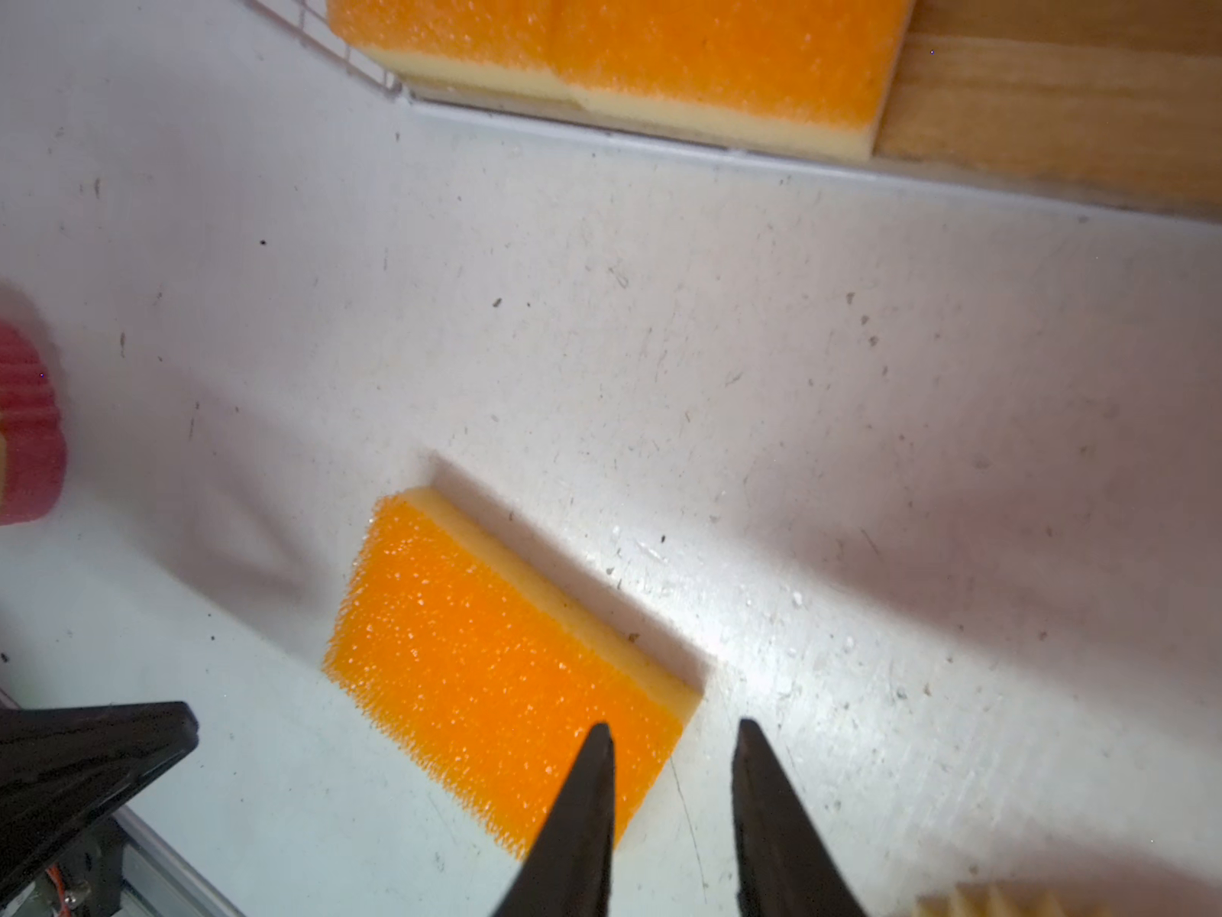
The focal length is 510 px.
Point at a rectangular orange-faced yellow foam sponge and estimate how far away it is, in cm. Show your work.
Position in the image: (473, 660)
Edges: (352, 578), (641, 801)
Size in pixels = sqrt((641 - 352)**2 + (801 - 578)**2) = 365 px
True size ~ 11.5 cm
Distance = focal length * true size / size in pixels = 510 * 11.5 / 365 = 16.1 cm
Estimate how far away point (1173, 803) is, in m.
0.114
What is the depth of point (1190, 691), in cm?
11.1
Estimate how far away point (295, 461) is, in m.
0.201
